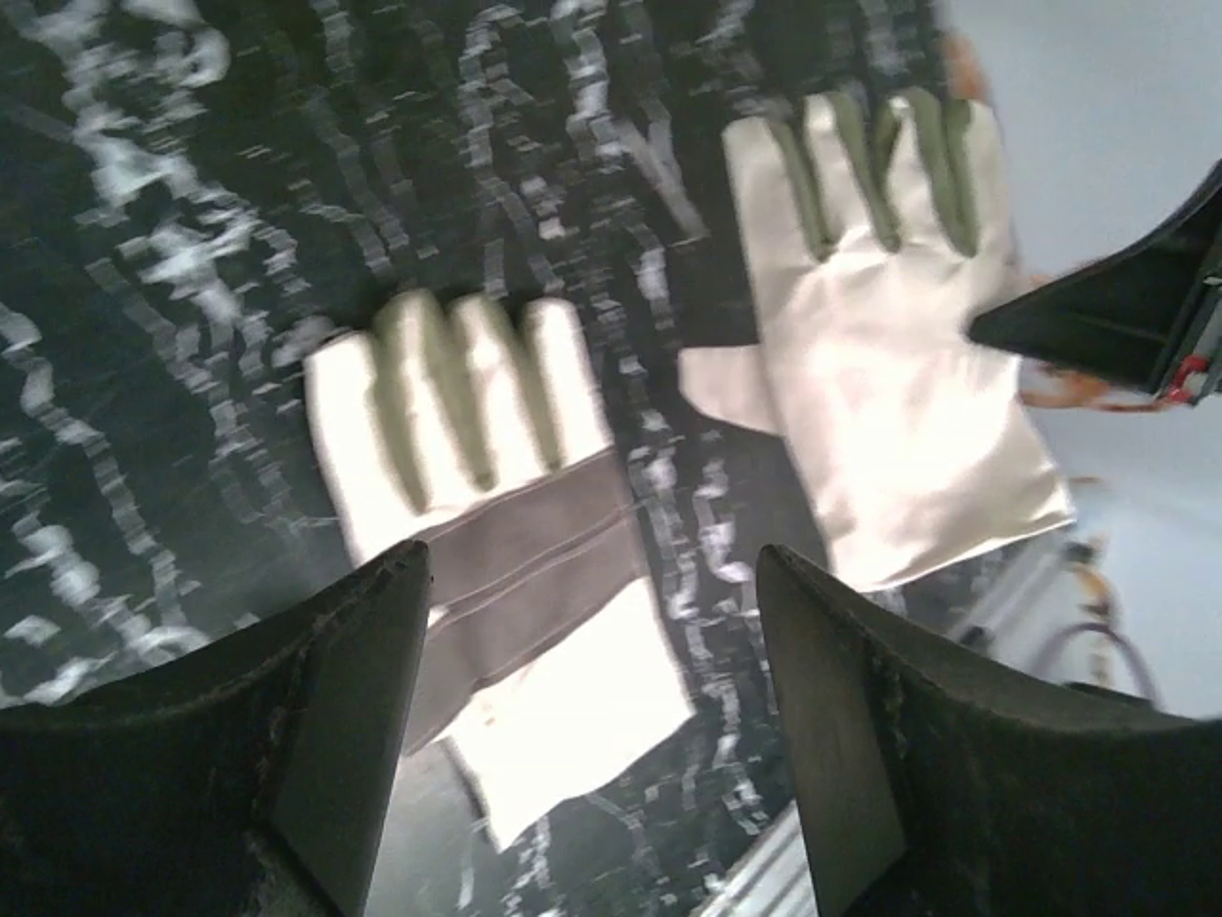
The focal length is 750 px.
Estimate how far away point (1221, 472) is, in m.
0.645
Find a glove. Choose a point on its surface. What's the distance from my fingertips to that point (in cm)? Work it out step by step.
Where the fingertips would meet: pixel (592, 559), depth ≈ 14.9 cm
Glove: pixel (927, 469), depth ≈ 37.5 cm
Ahead = object depth - fingertip depth = 37.5 - 14.9 = 22.6 cm
Right of the fingertips ≈ 16.7 cm
Down from the fingertips ≈ -1.7 cm
Total distance = sqrt(ahead^2 + right^2 + down^2) = sqrt(22.6^2 + 16.7^2 + (-1.7)^2) = 28.2 cm
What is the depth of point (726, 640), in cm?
45.7
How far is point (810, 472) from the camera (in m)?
0.387
